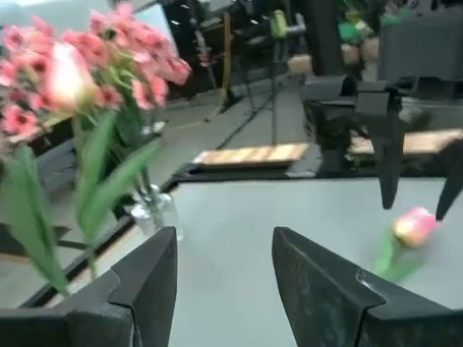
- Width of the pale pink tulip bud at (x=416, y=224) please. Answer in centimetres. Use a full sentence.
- The physical width of the pale pink tulip bud at (x=416, y=224) comes out to 4.8 cm.
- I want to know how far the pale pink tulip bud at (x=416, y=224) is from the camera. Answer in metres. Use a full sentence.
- The camera sees the pale pink tulip bud at (x=416, y=224) at a depth of 0.374 m.
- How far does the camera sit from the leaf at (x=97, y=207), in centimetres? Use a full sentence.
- The leaf at (x=97, y=207) has a depth from the camera of 25.8 cm.
